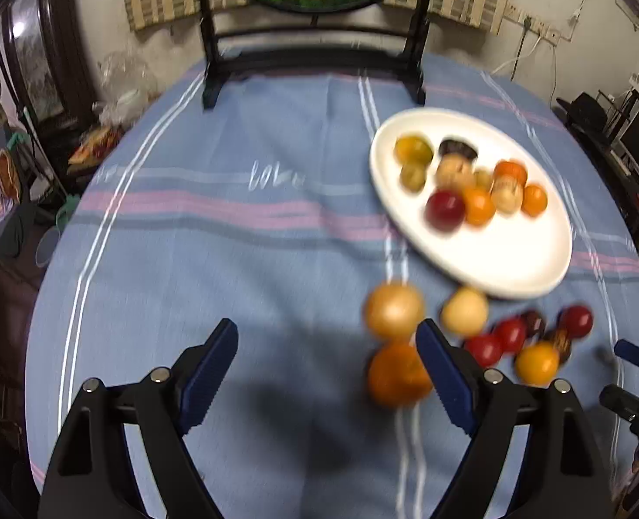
Measured from the camera, the farther of pixel (465, 313) and pixel (450, 244) is pixel (450, 244).
The Euclidean distance from pixel (479, 304) to pixel (281, 254) measures 163 millimeters.
Between pixel (479, 304) and pixel (230, 266), the one lying at greater depth is pixel (230, 266).
The z-distance from the camera to pixel (281, 254) is 218 millimeters.
From pixel (230, 266) to pixel (450, 244) it is 193 millimeters.
In this image, the depth of pixel (416, 192) is roughly 241 millimeters.
